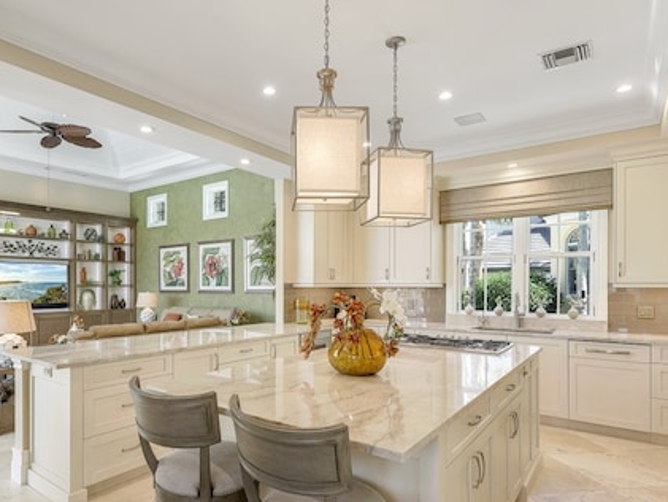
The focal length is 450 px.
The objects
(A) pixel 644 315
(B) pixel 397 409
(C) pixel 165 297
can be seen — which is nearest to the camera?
(B) pixel 397 409

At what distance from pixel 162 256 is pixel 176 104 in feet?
15.5

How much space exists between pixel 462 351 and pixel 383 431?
1.85 m

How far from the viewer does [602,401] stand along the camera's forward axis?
13.9ft

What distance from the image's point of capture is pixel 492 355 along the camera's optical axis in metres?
2.97

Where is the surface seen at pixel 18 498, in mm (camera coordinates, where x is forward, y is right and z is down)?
(2614, -2067, 1615)

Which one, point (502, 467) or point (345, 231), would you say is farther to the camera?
point (345, 231)

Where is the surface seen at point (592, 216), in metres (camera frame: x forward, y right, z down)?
(5.02, 2.67, -0.33)

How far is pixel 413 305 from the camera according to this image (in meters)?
5.85

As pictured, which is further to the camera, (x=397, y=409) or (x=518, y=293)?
(x=518, y=293)

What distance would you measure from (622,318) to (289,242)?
365 cm

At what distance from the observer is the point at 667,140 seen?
14.2 ft

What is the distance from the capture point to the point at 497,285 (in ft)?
17.9

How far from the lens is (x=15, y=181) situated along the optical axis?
23.3ft

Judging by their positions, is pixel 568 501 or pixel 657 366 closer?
pixel 568 501

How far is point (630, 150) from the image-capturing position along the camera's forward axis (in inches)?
176

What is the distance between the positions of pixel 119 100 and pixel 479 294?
14.3ft

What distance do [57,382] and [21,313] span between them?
4.80 feet

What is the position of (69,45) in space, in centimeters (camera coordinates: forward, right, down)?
(293, -178, -137)

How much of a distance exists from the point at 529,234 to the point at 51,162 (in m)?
7.34

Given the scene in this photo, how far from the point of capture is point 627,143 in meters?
4.48

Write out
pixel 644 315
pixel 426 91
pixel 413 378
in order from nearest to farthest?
pixel 413 378
pixel 426 91
pixel 644 315

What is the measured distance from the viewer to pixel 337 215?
5814mm
